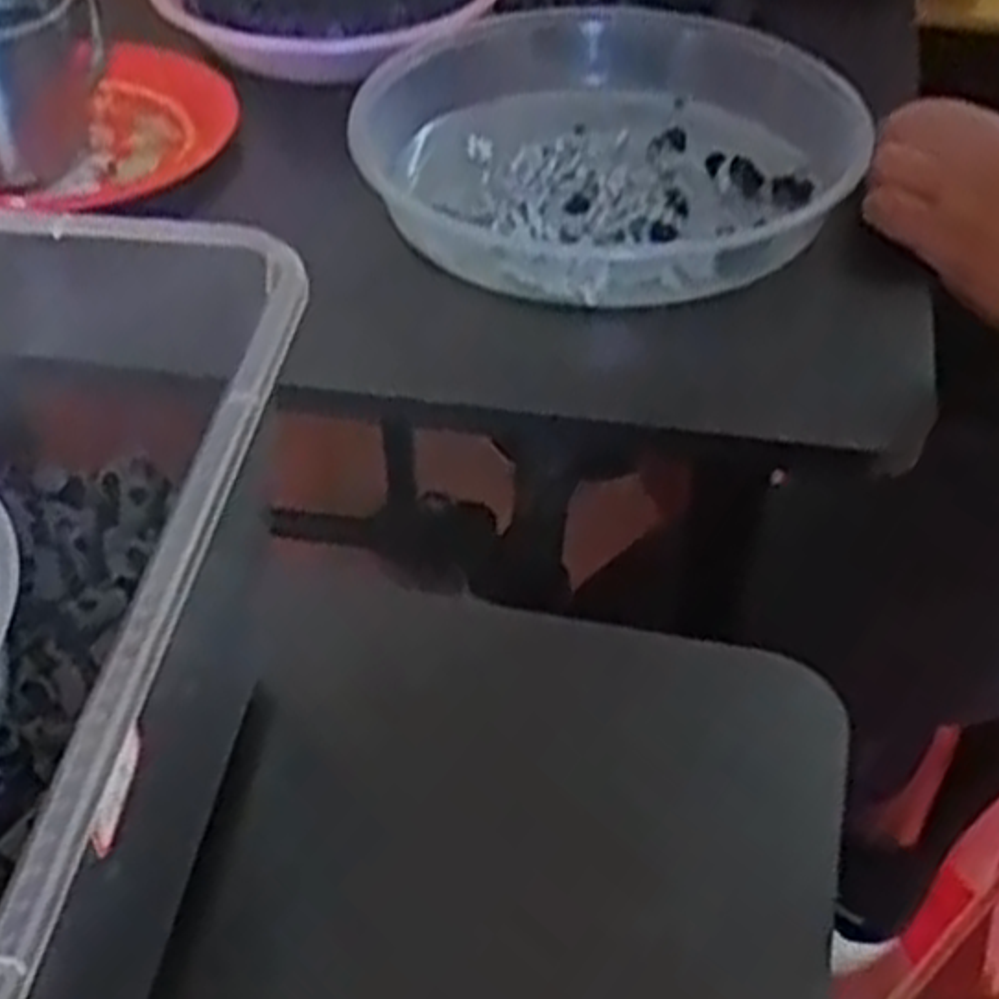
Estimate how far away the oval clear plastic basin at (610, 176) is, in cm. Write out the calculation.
Opposite edges: (346, 143), (873, 143)
Physical size ≈ 23.5 cm
Apparent size = 873 − 346 = 527 px
Focal length ≈ 1430 px
Distance from the camera = focal length × physical size ÷ apparent size = 1430 × 23.5 ÷ 527 = 63.8 cm
